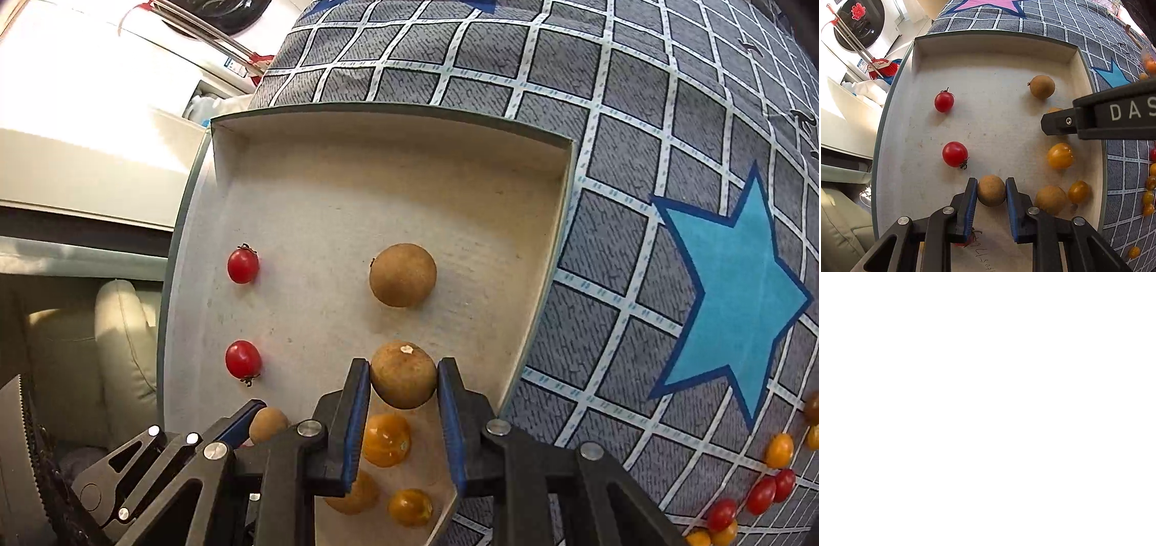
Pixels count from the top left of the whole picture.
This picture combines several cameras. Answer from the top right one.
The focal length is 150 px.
Compute the depth of the broom @ (x=881, y=65) in camera coordinates. Tell me briefly.
Close to 65.2 cm.
Are the camera and the point at (x=1015, y=63) separated by more than 8 cm? (yes/no)
Yes
By how much does the camera's distance to the brown longan @ (x=991, y=194) exceed its distance to the point at (x=927, y=228)? Tell me briefly.
Depth difference is 4.5 cm.
What distance is there between the broom @ (x=881, y=65) and the point at (x=927, y=228)? Tell me briefly.
Best guess: 96.8 cm.
What is the depth value of the shallow white tray @ (x=990, y=51)? Tell me briefly.
17.2 cm from the camera.
If you measured straight from the brown longan @ (x=991, y=194) to the shallow white tray @ (x=990, y=51) with a ruler, what would you get? Tell me briefly.
About 16.7 cm apart.
how far away is the point at (x=976, y=257) from the camera in this shot
Tell me briefly.
Depth: 11.1 cm.
